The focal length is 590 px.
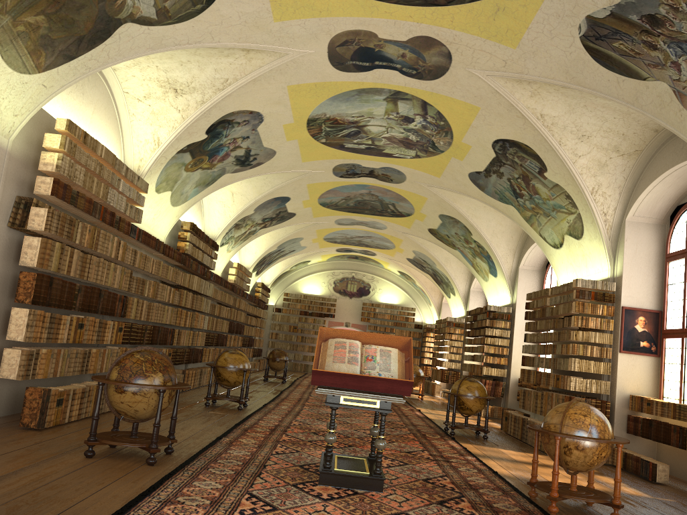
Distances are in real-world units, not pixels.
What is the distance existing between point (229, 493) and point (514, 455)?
741 cm

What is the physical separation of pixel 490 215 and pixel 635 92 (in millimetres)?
10415

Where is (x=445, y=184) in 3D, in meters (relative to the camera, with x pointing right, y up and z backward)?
(3.15, 2.65, -18.44)

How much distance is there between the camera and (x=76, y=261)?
10.2 metres

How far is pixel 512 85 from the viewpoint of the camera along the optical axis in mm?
11583

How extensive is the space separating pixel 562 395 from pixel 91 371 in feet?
32.2

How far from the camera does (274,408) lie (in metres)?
15.2

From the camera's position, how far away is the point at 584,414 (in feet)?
25.0

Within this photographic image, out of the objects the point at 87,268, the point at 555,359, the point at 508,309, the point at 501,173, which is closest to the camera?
the point at 87,268

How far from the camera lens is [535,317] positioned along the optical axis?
15.5 meters

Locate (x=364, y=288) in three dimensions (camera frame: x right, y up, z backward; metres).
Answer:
(1.38, -1.21, -38.71)

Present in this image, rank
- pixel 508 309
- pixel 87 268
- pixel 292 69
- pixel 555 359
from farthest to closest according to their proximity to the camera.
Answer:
pixel 508 309
pixel 555 359
pixel 292 69
pixel 87 268

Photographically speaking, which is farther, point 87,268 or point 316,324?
point 316,324

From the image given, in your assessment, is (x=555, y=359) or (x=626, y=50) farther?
(x=555, y=359)

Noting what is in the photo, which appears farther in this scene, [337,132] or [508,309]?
[508,309]

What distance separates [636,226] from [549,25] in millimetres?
5725

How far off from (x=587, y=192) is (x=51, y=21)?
10.7 meters

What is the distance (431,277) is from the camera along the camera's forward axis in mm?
32459

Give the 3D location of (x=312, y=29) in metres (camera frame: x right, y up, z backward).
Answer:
(-0.56, 4.35, -10.76)

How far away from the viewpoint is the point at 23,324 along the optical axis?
29.3ft

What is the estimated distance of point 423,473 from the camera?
882 cm

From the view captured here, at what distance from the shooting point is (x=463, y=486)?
326 inches

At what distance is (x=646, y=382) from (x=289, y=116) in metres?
10.1
